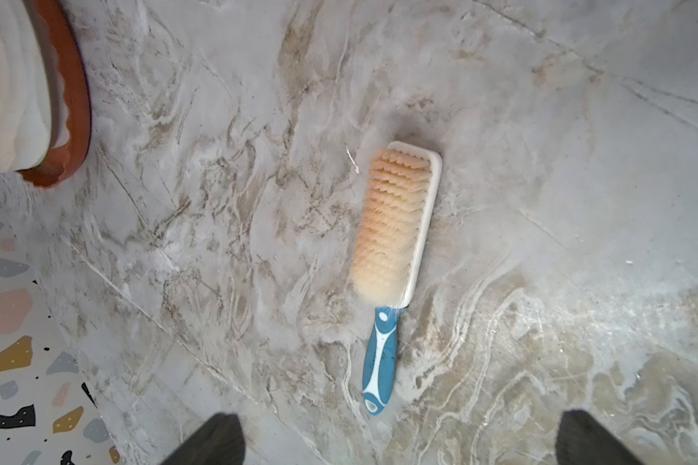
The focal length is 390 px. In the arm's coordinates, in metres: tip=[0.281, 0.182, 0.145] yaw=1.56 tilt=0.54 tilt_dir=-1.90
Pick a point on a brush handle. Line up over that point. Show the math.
Brush handle: pixel (384, 329)
Where the gripper would land: (527, 246)
Offset right in the picture ≈ -0.082 m
Offset up in the picture ≈ -0.068 m
Picture right, in the arm's axes = (cos(yaw), sin(yaw)) = (cos(1.56), sin(1.56)) = (0.011, 1.000)
Picture up, in the arm's axes = (-sin(yaw), cos(yaw)) = (-1.000, 0.011)
Move = offset right * picture right + offset up * picture up = -0.082 * (0.011, 1.000) + (-0.068) * (-1.000, 0.011) = (0.067, -0.083) m
New position = tip + move = (0.281, 0.182) + (0.067, -0.083) = (0.348, 0.099) m
Length of the move = sqrt(0.067^2 + (-0.083)^2) = 0.107 m
Lined up already (within 0.02 m)? 0.107 >= 0.02, so no
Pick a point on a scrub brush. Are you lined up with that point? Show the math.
Scrub brush: pixel (404, 174)
Where the gripper would land: (527, 246)
Offset right in the picture ≈ -0.058 m
Offset up in the picture ≈ 0.034 m
Picture right, in the arm's axes = (cos(yaw), sin(yaw)) = (cos(1.56), sin(1.56)) = (0.011, 1.000)
Picture up, in the arm's axes = (-sin(yaw), cos(yaw)) = (-1.000, 0.011)
Move = offset right * picture right + offset up * picture up = -0.058 * (0.011, 1.000) + 0.034 * (-1.000, 0.011) = (-0.035, -0.058) m
New position = tip + move = (0.281, 0.182) + (-0.035, -0.058) = (0.246, 0.124) m
Length of the move = sqrt((-0.035)^2 + (-0.058)^2) = 0.068 m
Lined up (within 0.02 m)? 0.068 >= 0.02, so no
